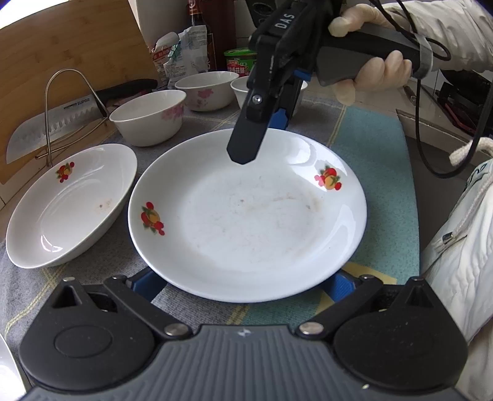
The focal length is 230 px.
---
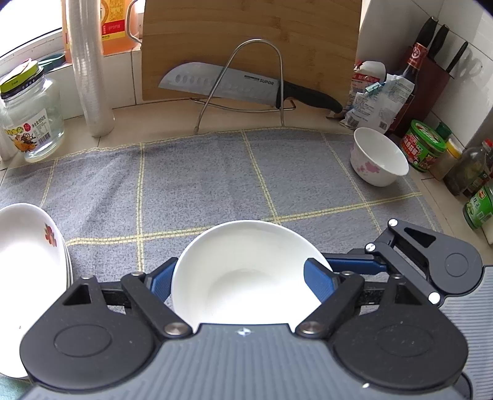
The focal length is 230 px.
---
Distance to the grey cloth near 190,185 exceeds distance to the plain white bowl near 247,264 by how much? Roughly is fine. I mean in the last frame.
Around 10 cm.

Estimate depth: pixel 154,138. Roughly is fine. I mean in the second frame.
Around 31 cm.

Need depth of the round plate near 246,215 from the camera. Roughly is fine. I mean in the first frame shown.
Around 18 cm.

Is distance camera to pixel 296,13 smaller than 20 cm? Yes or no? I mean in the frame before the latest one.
Yes.

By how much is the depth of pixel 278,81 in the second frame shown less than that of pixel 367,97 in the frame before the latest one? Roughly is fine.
11 cm.

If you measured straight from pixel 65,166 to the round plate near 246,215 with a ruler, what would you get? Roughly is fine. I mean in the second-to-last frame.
Around 25 cm.

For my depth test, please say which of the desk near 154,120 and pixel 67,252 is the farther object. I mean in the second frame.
The desk near 154,120.

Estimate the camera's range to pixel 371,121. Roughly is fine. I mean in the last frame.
Around 40 cm.

